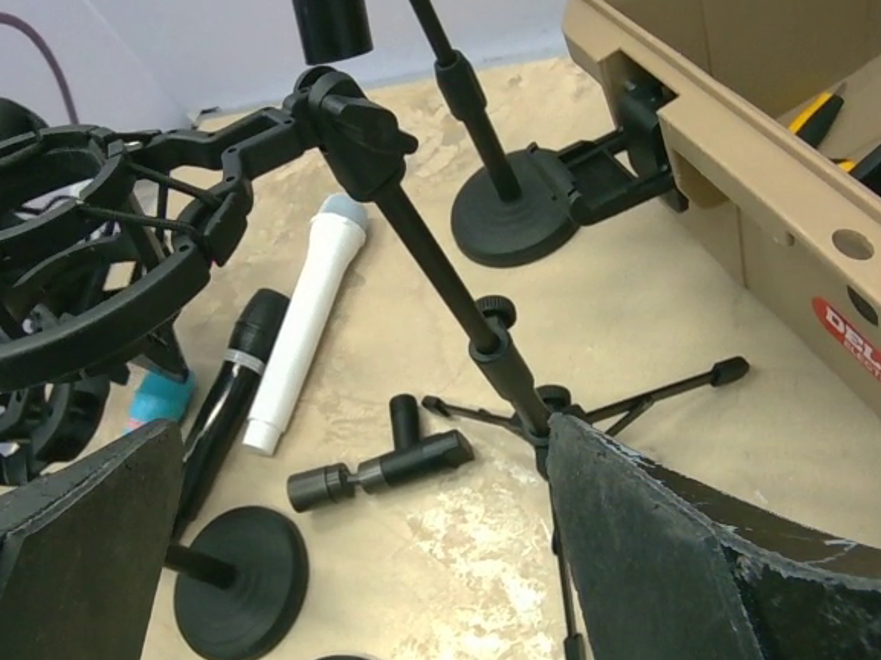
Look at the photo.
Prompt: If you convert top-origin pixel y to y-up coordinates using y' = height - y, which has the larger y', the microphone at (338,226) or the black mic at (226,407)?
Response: the microphone

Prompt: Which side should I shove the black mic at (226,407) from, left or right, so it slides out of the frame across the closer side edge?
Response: right

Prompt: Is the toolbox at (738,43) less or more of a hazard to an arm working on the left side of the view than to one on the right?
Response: less

